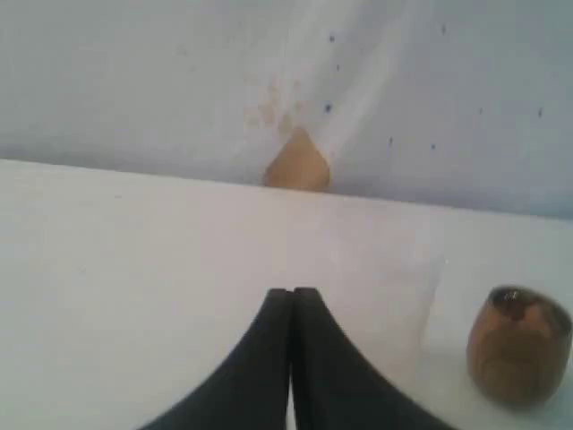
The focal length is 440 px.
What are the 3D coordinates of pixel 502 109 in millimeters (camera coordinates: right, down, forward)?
(372, -146, 760)

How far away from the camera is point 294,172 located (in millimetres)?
807

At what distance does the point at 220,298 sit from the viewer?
1.525 feet

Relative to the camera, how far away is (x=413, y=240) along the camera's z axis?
25.24 inches

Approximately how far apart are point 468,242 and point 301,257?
0.270 metres

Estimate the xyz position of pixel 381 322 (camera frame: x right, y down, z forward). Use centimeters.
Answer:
(10.1, 13.3, 46.0)

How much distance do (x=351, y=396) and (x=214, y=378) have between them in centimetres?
2.3

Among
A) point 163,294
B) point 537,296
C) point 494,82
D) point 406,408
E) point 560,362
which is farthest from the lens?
point 494,82

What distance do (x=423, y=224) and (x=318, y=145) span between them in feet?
0.739

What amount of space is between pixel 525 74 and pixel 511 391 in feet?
1.832

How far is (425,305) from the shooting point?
0.498 m

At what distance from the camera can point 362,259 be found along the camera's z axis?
576 millimetres

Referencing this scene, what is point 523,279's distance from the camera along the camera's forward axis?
22.52 inches

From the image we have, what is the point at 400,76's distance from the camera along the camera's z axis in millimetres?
736

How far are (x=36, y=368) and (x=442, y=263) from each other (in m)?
0.474

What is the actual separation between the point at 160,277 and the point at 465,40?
1.937 feet

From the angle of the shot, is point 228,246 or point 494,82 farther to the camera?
point 494,82

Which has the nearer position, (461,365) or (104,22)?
(461,365)

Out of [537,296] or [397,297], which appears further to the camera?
[397,297]

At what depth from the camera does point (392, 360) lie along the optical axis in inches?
16.18

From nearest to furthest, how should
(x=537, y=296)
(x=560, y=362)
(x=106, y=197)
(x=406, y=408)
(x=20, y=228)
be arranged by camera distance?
1. (x=406, y=408)
2. (x=560, y=362)
3. (x=537, y=296)
4. (x=20, y=228)
5. (x=106, y=197)

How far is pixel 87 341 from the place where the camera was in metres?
0.388

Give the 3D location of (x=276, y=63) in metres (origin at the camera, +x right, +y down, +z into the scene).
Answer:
(-0.014, -0.217, 0.724)
